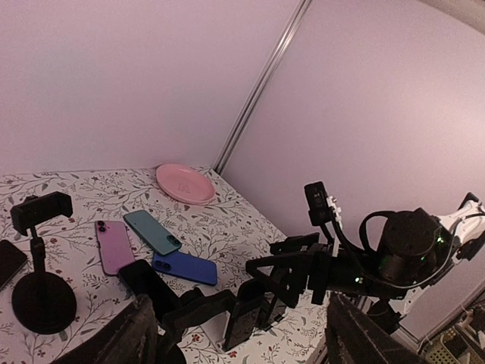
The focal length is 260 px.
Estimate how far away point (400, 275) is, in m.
0.222
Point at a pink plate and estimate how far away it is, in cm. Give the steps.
Location: (183, 183)
Endpoints: (157, 168), (211, 199)
Apparent span = √((211 − 157)² + (199 − 168)²) = 62 px
Physical span ≈ 19.5 cm
Distance from the camera = focal length × physical span / apparent span = 260 × 19.5 / 62 = 81.8 cm
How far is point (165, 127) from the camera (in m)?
0.758
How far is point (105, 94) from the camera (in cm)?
55.4
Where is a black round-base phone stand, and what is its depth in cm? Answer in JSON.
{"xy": [46, 311], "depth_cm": 28.0}
